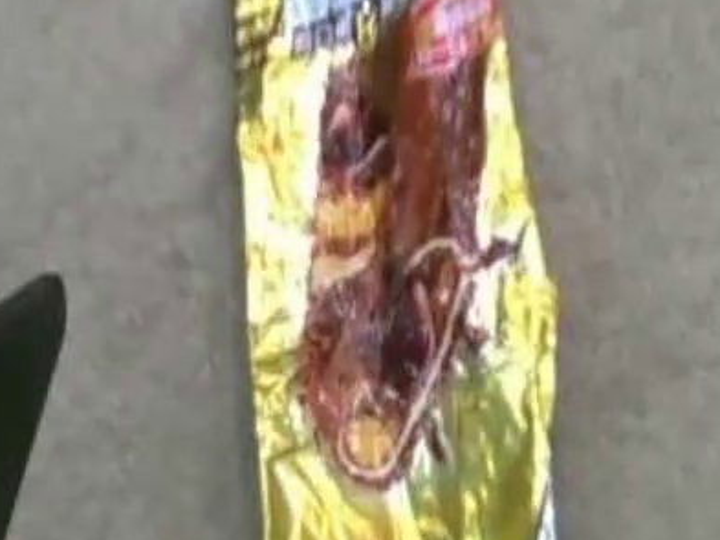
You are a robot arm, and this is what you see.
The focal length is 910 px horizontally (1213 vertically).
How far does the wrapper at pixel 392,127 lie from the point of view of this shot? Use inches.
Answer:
8.7 in
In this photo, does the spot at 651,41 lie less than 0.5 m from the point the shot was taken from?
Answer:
Yep
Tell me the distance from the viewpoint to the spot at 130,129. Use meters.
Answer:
0.239 m
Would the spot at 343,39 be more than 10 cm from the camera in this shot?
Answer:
Yep
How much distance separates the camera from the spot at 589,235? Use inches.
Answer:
8.6 in
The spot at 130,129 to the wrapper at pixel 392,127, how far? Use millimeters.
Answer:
72 mm
